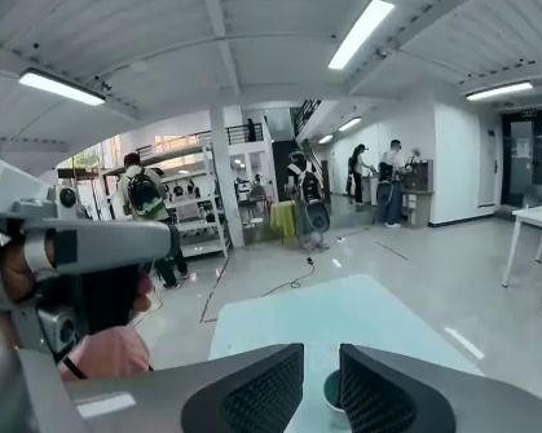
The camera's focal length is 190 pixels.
**Which has more distance from the camera: the pale-blue table at x=295, y=316 or the surface at x=436, y=133?**
the surface at x=436, y=133

**What's the range from the camera to the surface at x=466, y=95? I need it in m.**
2.13 metres

**what depth is the surface at x=471, y=243 at
I need it in m.**
1.93 metres

**Quick one: depth of the surface at x=388, y=310? I need it in m.**
0.48 metres

**What's the camera's distance to the surface at x=428, y=101? I need it in m.**
2.60 metres

**Where along the depth axis is the surface at x=264, y=74, counting from the camera? I need it in m.**
2.99 metres

**Guess how far the surface at x=203, y=343 is from the lens. I need it in m.**
1.42 metres

